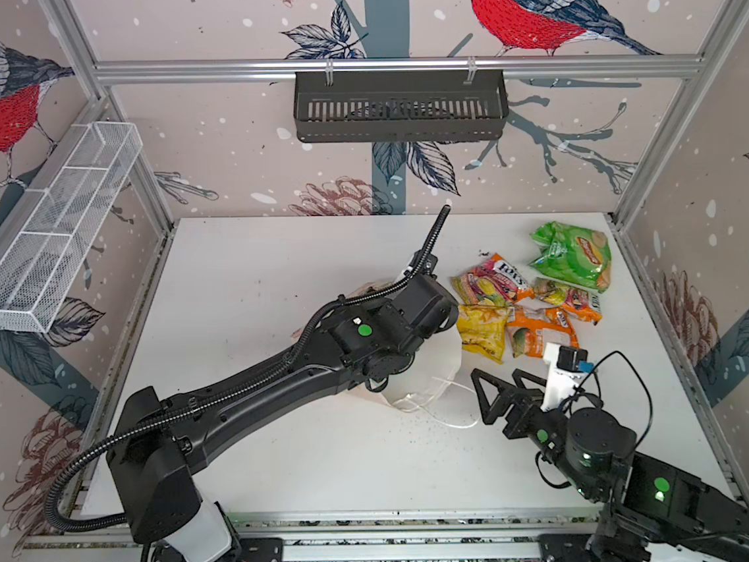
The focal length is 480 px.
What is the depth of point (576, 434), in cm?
53.8
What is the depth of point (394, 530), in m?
0.807
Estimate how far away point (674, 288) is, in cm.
106.0
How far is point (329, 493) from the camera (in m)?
0.850
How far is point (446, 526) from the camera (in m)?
0.801
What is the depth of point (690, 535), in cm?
51.5
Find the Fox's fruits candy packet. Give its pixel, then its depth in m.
(497, 281), 1.062 m
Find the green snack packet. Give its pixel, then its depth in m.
(580, 254), 1.043 m
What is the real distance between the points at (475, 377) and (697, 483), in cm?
27.8
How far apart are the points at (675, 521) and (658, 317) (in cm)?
68.4
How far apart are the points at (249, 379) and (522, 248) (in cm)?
86.3
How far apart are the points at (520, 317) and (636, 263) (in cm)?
42.1
